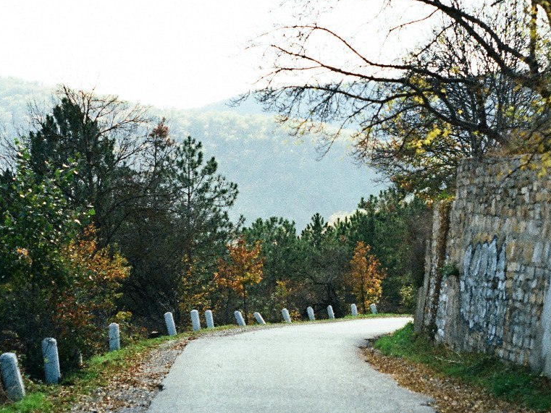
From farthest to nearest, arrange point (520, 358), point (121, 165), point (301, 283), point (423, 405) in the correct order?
point (301, 283) > point (121, 165) > point (520, 358) > point (423, 405)

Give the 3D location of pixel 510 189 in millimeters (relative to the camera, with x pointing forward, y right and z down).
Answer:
(14120, 3992, -296)

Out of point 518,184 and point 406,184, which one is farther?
point 406,184

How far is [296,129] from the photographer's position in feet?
49.0

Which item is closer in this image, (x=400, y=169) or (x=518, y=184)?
(x=518, y=184)

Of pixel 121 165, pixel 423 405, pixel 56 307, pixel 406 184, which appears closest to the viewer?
pixel 423 405

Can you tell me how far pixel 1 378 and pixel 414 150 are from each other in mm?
10721

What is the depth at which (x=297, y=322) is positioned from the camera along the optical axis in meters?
34.3

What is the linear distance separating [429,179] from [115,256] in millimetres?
10035

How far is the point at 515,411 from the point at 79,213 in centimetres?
972

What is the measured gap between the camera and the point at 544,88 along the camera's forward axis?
441 inches

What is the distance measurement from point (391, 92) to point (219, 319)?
27.2 m

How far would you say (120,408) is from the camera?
434 inches

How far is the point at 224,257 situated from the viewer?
42.5 m

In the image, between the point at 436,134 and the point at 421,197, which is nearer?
the point at 436,134

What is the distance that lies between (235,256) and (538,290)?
95.4 ft

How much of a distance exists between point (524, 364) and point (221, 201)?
102 feet

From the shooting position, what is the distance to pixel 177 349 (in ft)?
61.7

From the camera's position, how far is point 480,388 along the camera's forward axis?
12.3 m

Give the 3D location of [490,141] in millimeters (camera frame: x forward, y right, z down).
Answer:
(22290, 5768, -1749)

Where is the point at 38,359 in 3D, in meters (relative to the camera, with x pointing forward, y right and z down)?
(14.62, -4.09, 2.65)

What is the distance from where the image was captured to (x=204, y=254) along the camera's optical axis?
41150mm

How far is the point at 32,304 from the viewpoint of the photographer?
15.1 meters
